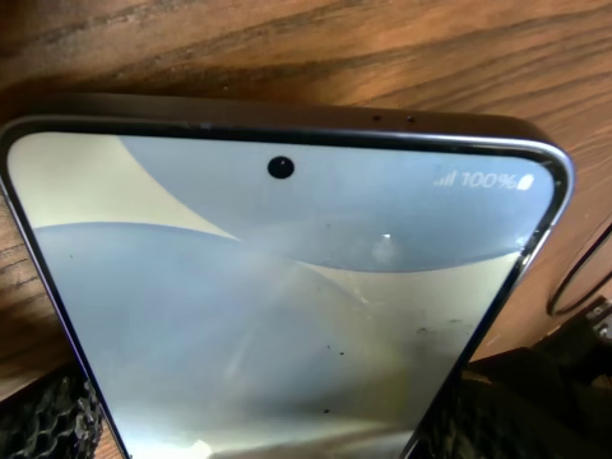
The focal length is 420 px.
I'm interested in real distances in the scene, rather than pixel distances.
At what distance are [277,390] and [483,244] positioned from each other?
0.050 meters

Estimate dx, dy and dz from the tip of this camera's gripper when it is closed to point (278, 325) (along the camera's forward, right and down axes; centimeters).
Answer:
(-2.1, 0.4, -1.7)

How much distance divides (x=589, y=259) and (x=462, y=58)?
29.9cm

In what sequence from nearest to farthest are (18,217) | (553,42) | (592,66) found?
(18,217) → (553,42) → (592,66)

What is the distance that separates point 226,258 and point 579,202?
0.230 m

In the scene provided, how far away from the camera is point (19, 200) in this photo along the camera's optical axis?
0.055 metres

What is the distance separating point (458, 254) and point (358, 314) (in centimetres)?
1.9

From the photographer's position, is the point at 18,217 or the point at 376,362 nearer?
the point at 18,217

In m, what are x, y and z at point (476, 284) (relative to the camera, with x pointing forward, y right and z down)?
(0.071, 0.028, 0.009)

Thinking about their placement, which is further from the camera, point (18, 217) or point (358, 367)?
point (358, 367)

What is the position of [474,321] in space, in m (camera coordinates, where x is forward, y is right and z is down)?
(0.076, 0.030, 0.016)

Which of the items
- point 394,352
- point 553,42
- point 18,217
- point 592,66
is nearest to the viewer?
point 18,217

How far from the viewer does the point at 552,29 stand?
0.120 m

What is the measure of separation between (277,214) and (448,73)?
6.9 cm

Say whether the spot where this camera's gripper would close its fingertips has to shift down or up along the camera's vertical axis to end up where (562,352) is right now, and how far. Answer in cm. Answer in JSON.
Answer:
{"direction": "down", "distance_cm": 9.1}

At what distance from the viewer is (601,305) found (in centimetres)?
51.5

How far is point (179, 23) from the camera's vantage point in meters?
0.061

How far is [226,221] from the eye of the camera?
6.0cm

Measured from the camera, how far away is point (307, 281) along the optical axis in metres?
0.068

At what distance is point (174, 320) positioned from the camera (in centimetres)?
7.1

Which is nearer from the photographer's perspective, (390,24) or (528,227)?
(528,227)

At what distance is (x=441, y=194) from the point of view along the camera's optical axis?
0.060m

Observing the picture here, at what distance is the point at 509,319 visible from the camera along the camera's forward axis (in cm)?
31.3

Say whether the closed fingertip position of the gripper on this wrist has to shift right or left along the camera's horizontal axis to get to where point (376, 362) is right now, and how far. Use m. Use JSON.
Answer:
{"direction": "right", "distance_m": 0.023}

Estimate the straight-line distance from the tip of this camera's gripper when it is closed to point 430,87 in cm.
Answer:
8.0

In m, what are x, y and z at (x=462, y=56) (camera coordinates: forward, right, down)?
(0.104, 0.038, -0.042)

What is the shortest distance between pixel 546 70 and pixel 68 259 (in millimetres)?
140
